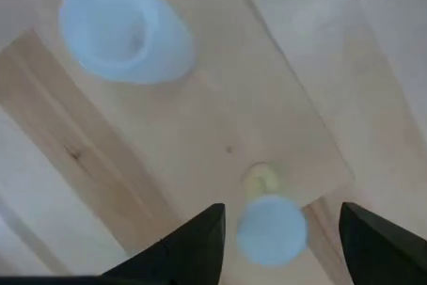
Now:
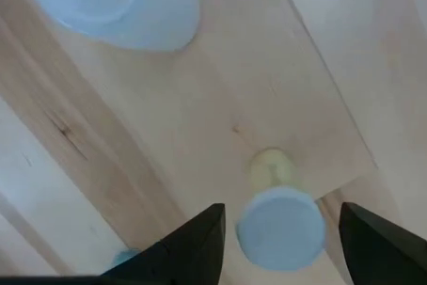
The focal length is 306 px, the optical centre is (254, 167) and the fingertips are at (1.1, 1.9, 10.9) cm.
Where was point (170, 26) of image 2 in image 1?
[174, 65]
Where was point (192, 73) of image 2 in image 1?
[190, 101]
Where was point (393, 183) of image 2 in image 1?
[370, 191]
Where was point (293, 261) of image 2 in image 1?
[281, 255]
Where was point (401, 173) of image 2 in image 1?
[376, 181]
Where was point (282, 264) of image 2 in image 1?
[272, 258]
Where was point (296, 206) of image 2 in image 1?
[283, 209]
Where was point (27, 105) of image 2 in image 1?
[43, 134]
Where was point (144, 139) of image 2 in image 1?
[148, 160]
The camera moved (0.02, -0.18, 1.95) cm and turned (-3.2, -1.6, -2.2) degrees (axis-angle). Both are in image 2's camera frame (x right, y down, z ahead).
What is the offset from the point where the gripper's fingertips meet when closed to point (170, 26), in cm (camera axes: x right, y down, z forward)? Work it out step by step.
In image 1: (174, 65)
Lens distortion: small
Without the rotation = (174, 65) rotated by (3.2, 1.6, 2.2) degrees = (186, 43)
Shift in y = 43 − 26 = 17 px
Pixels from centre = 43 − 167 = -124 px
Depth = (focal length × move down − pixels from centre × move ahead) / shift = (306 × (-0.18) − (-124) × 1.95) / 17 = (-55.08 − (-241.8)) / 17 = 186.72 / 17 = 11.0 cm
Right of the camera = (x − centre x) × depth / focal length = (170 − 254) × 11.0 / 306 = -3.0 cm
Down from the camera = (y − centre y) × depth / focal length = (26 − 167) × 11.0 / 306 = -5.1 cm
Offset = (right, down, depth) − fingertips = (-3.0, -5.1, 11.0) − (1.1, 1.9, 10.9) = (-4.1, -7.0, 0.1) cm
Between the fingers? no
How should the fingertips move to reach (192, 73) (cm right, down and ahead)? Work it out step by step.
In image 1: (190, 101)
Lens distortion: small
Without the rotation = (190, 101) rotated by (3.2, 1.6, 2.2) degrees = (201, 81)
Shift in x = 201 − 192 = 9 px, too small to triangulate
Depth ≈ 13.8 cm
Right of the camera = (x − centre x) × depth / focal length = (192 − 254) × 13.8 / 306 = -2.8 cm
Down from the camera = (y − centre y) × depth / focal length = (73 − 167) × 13.8 / 306 = -4.2 cm
Offset = (right, down, depth) − fingertips = (-2.8, -4.2, 13.8) − (1.1, 1.9, 10.9) = (-3.9, -6.1, 2.9) cm
Between the fingers? no
